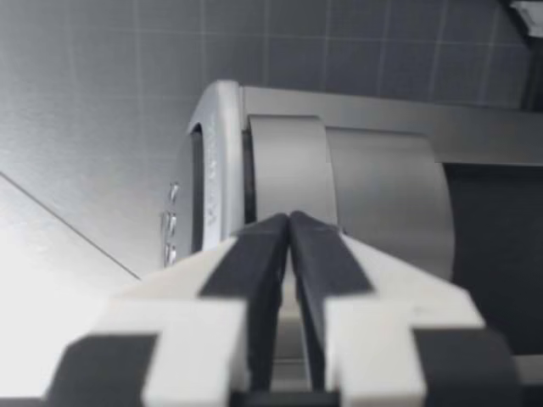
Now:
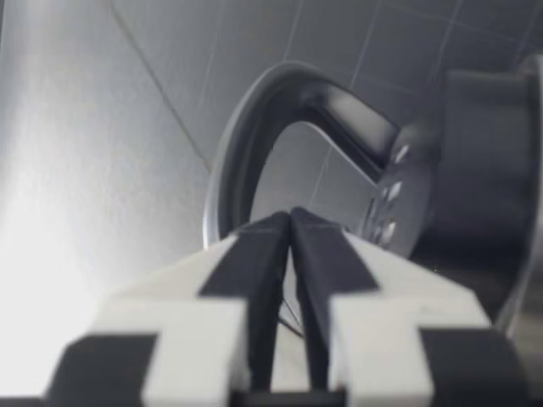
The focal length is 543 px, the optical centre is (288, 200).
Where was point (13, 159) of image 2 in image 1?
out of view
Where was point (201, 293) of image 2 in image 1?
on the gripper
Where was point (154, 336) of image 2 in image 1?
on the gripper
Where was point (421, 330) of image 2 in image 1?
on the gripper
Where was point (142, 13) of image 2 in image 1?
out of view
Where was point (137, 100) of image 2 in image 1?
out of view
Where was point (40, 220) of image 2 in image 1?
out of view
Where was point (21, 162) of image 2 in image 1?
out of view
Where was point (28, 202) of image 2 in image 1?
out of view
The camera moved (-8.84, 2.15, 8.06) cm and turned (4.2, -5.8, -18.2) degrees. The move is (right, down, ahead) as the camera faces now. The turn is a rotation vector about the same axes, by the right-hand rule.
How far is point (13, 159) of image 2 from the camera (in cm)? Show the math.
Match in image 1: out of view, so can't triangulate
Estimated depth ≈ 39.5 cm
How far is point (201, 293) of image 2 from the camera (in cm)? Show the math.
Match in image 1: it moves with the camera, so can't triangulate
Estimated depth ≈ 7.0 cm
